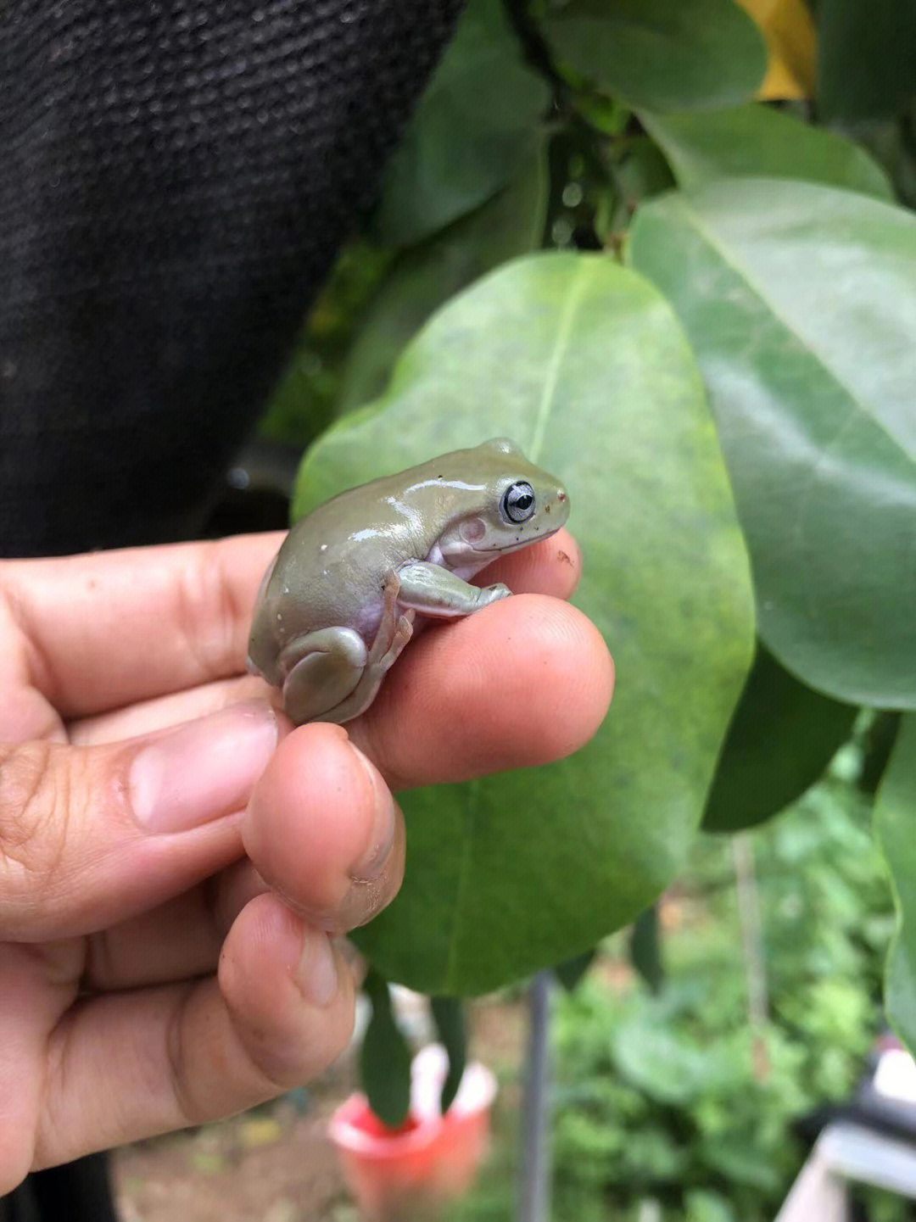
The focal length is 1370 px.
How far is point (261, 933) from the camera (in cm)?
16.2
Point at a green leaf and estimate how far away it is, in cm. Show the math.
Position in the image: (639, 595)
Opposite edges: (553, 962), (583, 259)
Span in pixels = sqrt((583 - 553)^2 + (962 - 259)^2) = 704 px
Actual span: about 8.8 cm
Depth = focal length * actual span / span in pixels = 1370 * 8.8 / 704 = 17.1 cm
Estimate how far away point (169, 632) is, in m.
0.216
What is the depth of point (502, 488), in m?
0.175
